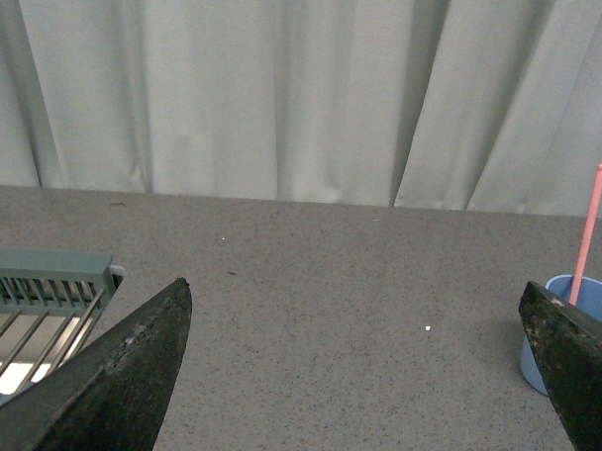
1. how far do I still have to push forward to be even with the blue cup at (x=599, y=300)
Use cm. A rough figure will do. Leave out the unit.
21
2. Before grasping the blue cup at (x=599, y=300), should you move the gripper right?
Yes
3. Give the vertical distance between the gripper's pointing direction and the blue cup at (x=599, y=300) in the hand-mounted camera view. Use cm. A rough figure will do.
down 19
